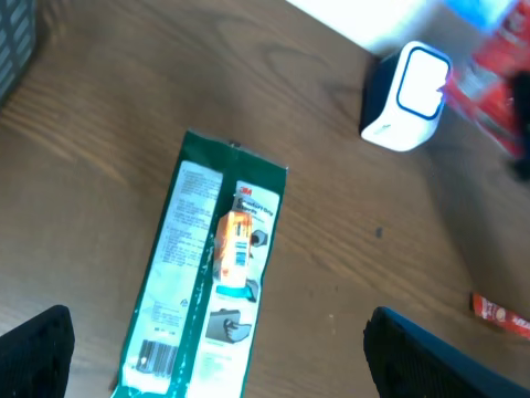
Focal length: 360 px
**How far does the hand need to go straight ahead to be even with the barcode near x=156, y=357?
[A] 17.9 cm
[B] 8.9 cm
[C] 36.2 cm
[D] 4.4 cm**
[A]

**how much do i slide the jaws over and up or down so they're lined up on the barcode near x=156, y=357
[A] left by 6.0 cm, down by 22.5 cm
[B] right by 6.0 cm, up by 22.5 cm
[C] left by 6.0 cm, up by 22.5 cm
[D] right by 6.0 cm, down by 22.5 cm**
[A]

